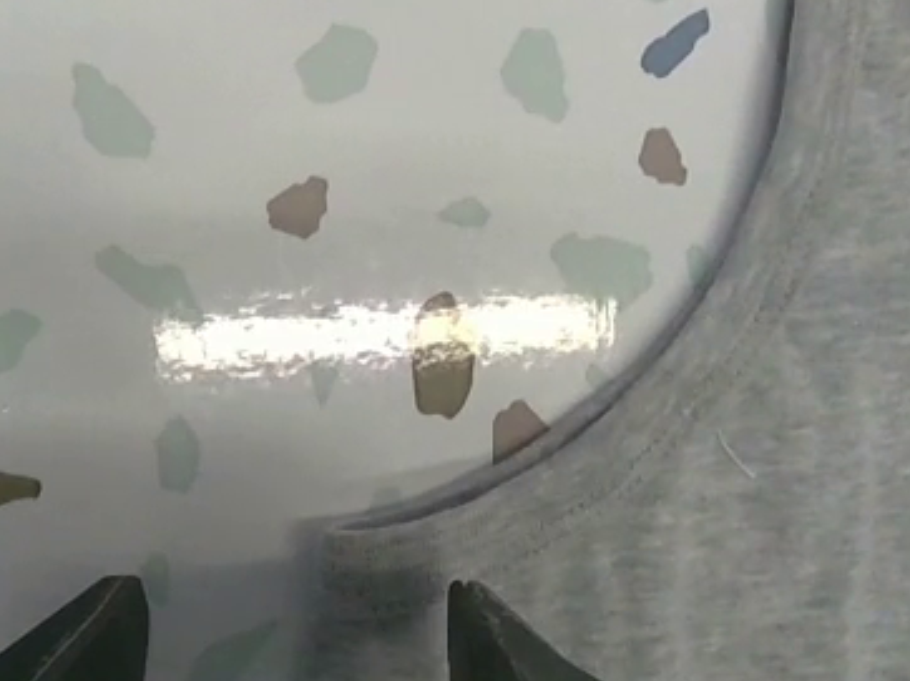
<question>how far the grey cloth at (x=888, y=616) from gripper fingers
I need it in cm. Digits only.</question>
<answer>12.7</answer>
